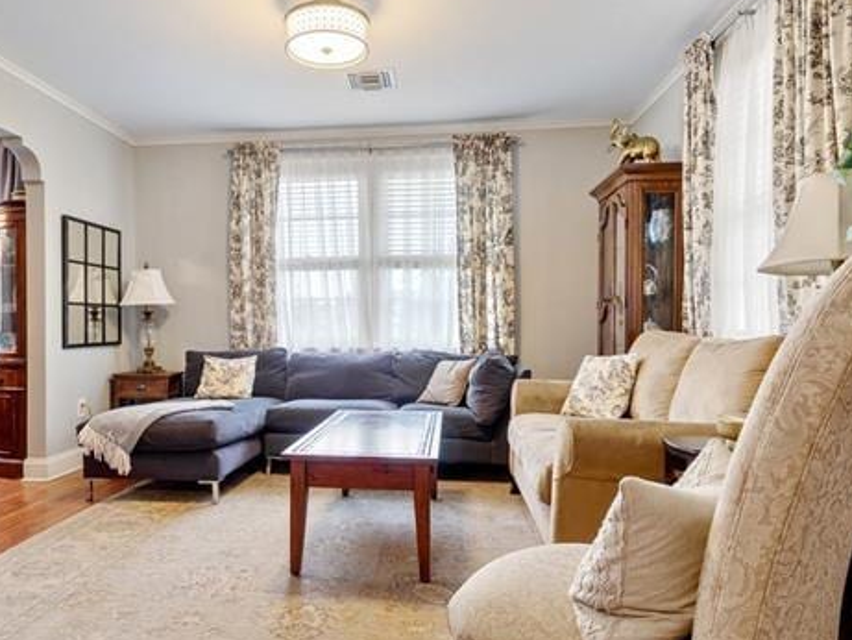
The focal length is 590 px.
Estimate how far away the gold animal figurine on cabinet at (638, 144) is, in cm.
376.5
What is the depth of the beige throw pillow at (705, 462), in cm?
130.7
